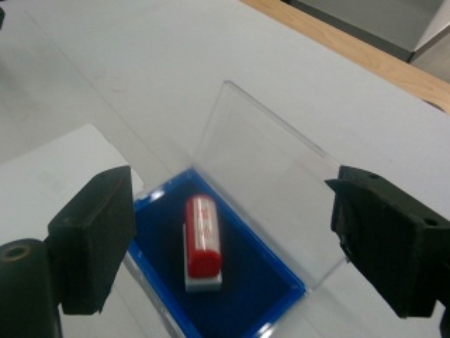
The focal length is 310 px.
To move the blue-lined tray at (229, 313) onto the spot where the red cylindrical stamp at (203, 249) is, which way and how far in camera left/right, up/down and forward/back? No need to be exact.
17 millimeters left; 49 millimeters up; 28 millimeters back
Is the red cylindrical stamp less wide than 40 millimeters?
Yep
